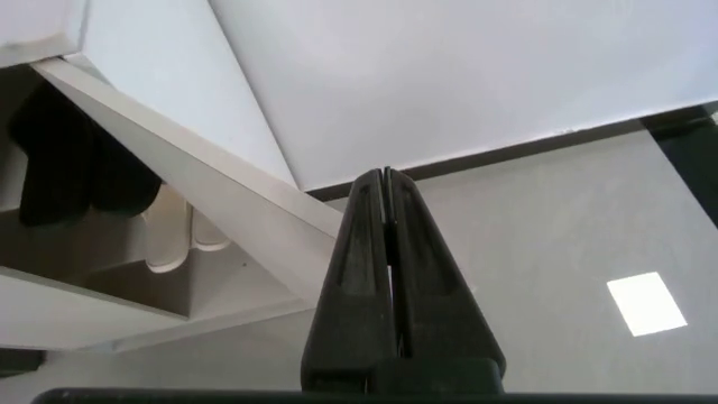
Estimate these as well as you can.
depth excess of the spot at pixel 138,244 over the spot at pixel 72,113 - 20 cm
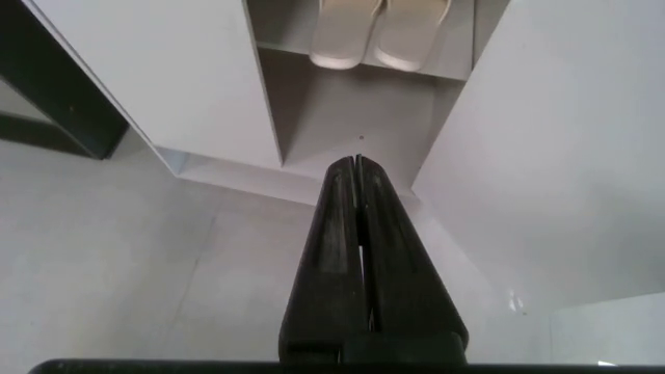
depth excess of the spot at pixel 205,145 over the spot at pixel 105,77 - 13 cm
